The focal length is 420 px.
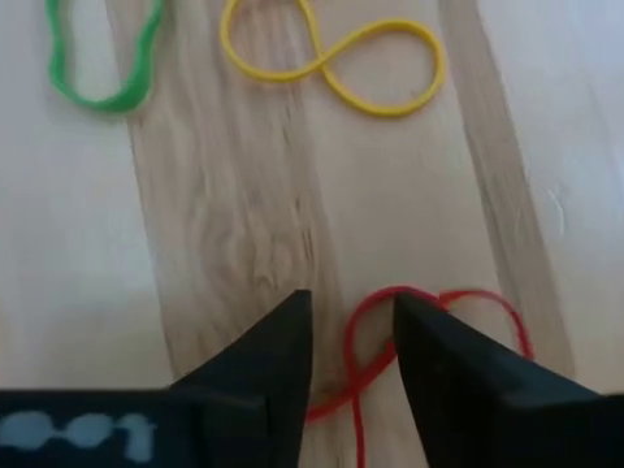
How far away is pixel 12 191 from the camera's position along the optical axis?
0.095 m

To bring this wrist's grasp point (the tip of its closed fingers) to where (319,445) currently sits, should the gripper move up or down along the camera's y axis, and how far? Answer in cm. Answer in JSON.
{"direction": "down", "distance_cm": 3.0}

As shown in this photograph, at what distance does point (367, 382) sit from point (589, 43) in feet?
0.346

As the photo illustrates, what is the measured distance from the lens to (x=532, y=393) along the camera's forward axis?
0.190ft

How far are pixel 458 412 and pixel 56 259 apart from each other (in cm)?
8.9

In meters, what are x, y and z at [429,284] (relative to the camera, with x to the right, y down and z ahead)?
(0.029, 0.012, 0.103)

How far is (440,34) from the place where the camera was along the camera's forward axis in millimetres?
106

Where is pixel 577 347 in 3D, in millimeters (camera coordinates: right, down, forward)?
(68, 29, 106)

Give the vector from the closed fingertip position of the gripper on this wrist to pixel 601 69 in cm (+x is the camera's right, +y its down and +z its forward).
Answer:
(6.5, -6.4, 0.1)

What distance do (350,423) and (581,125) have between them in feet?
0.316

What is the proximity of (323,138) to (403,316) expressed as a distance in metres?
0.046

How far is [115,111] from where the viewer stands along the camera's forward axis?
0.097m

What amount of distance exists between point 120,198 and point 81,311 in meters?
0.027

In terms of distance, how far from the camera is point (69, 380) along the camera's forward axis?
3.70 inches

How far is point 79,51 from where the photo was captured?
0.319 feet

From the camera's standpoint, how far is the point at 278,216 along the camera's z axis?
10.0cm

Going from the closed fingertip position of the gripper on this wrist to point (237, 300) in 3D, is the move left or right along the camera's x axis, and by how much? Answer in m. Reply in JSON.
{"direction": "left", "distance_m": 0.029}

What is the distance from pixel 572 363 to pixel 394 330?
1.86 inches

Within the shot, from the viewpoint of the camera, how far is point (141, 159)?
98mm

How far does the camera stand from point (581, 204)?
0.108 metres

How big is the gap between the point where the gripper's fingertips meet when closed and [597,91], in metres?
0.086

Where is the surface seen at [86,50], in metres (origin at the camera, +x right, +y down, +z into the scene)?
(-0.052, -0.042, 0.097)
